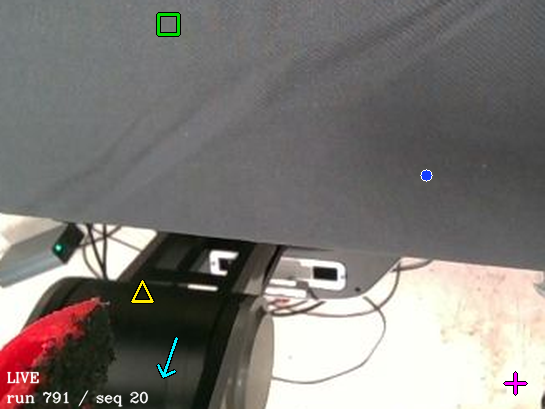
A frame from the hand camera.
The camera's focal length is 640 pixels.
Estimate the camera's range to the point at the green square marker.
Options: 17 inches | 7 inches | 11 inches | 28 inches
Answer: 7 inches
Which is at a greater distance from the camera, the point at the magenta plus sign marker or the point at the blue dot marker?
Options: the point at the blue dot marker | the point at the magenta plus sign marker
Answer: the point at the magenta plus sign marker
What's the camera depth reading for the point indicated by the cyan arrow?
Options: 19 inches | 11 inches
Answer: 19 inches
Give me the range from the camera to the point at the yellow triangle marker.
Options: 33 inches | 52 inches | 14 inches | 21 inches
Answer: 21 inches
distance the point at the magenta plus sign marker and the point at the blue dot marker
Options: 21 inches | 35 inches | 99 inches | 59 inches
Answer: 59 inches
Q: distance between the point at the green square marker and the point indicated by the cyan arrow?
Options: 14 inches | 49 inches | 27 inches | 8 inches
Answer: 14 inches
